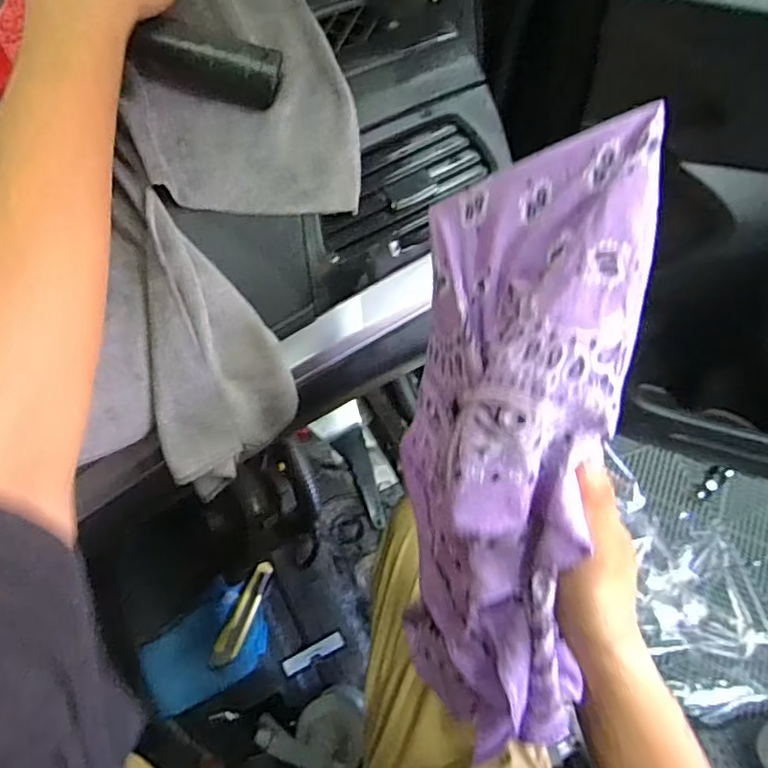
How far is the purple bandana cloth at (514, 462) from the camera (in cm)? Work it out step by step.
Edge pixels: (556, 143), (481, 763)
Physical size across the view: about 35.0 cm
Size in the image = sqrt((556 - 481)^2 + (763 - 143)^2) = 625 px
Focal length: about 590 px
Distance = focal length * physical size / size in the image = 590 * 35.0 / 625 = 33.0 cm
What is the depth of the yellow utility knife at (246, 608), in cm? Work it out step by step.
Edge pixels: (267, 561), (218, 668)
Physical size across the view: about 17.8 cm
Size in the image = sqrt((267 - 218)^2 + (668 - 561)^2) = 118 px
Distance = focal length * physical size / size in the image = 590 * 17.8 / 118 = 89.0 cm
